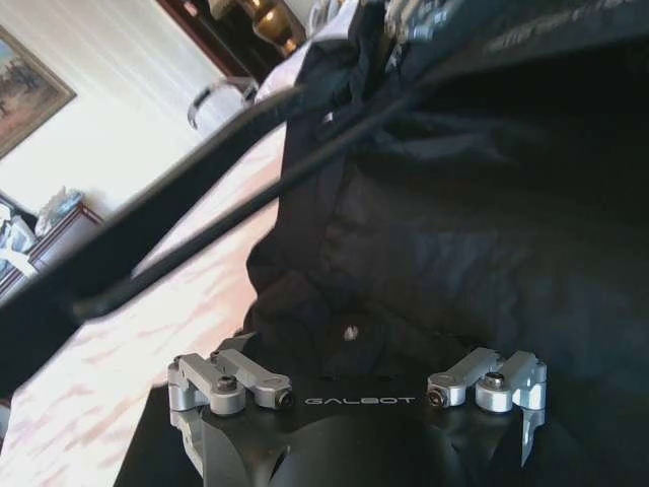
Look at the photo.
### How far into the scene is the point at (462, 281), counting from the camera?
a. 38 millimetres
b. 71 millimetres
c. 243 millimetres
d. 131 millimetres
c. 243 millimetres

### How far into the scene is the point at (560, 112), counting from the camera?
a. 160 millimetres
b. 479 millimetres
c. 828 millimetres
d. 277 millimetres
d. 277 millimetres

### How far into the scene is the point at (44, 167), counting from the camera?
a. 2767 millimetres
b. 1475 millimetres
a. 2767 millimetres

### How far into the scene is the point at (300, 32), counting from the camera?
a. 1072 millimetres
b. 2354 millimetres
b. 2354 millimetres

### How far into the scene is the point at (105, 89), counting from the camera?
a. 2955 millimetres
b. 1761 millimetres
a. 2955 millimetres

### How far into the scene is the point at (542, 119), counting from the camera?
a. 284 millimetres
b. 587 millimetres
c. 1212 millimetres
a. 284 millimetres

